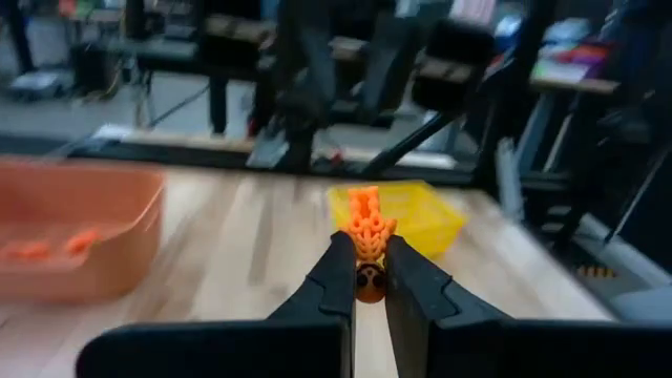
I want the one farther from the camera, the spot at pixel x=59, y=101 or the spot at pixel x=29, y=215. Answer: spot at pixel x=59, y=101
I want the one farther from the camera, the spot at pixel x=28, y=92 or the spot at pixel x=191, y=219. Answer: spot at pixel x=28, y=92
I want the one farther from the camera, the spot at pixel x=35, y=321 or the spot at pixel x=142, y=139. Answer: spot at pixel x=142, y=139
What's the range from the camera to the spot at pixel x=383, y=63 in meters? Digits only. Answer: 0.175
